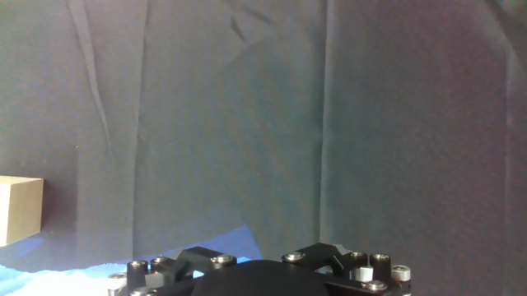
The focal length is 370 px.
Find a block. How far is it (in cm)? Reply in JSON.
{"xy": [20, 189], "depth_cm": 38.3}
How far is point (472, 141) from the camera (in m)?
0.43
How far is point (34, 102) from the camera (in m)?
0.42
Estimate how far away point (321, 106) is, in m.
0.43
